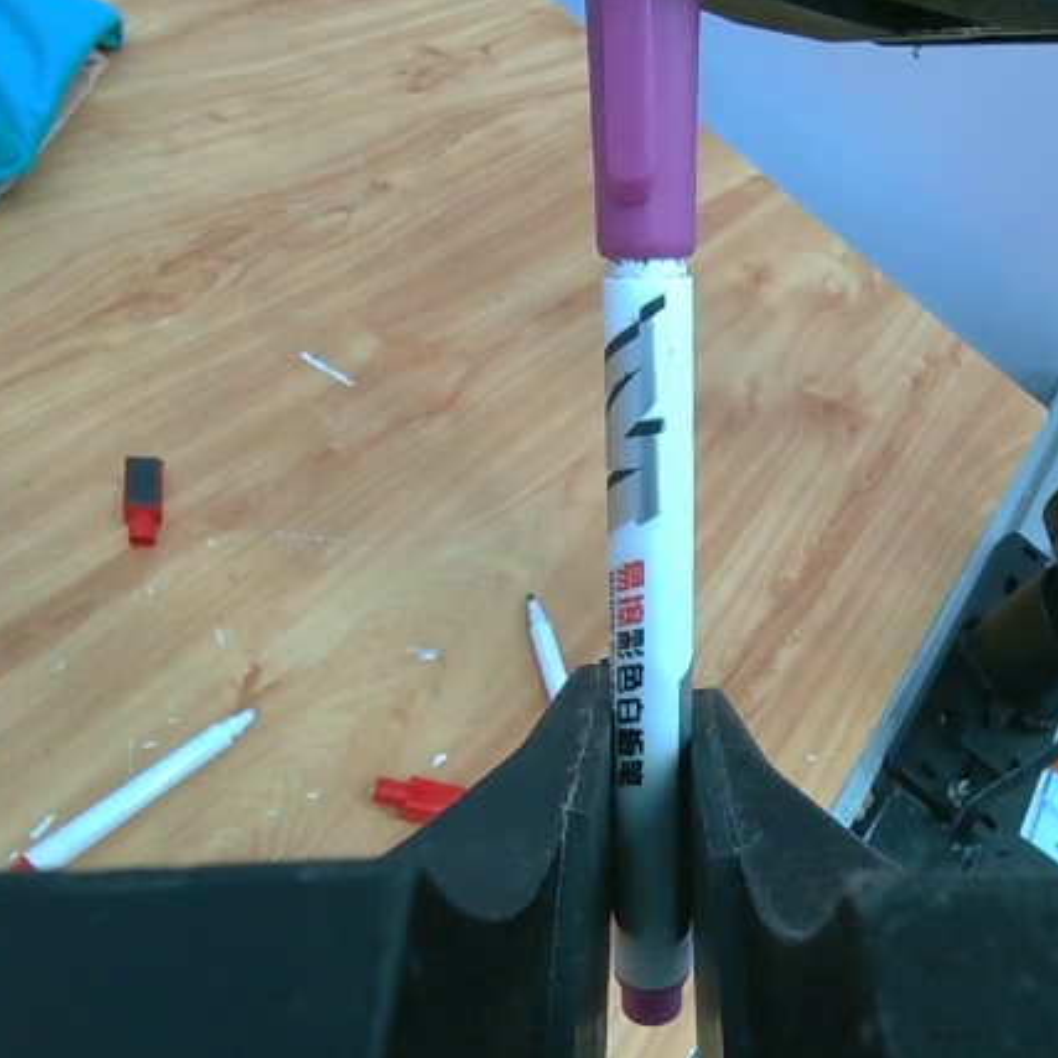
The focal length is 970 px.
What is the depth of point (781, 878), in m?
0.08
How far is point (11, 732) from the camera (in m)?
0.30
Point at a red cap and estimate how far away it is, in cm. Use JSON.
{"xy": [415, 799], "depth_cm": 33.6}
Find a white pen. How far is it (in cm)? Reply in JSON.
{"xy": [58, 848], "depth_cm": 28.4}
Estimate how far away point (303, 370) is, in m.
0.42
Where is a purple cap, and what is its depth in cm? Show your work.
Pixel: (640, 50)
Edges: (593, 117), (697, 117)
Size in pixels = 697 − 593 = 104 px
True size ≈ 1.1 cm
Depth = focal length × true size ÷ size in pixels = 970 × 1.1 ÷ 104 = 10.3 cm
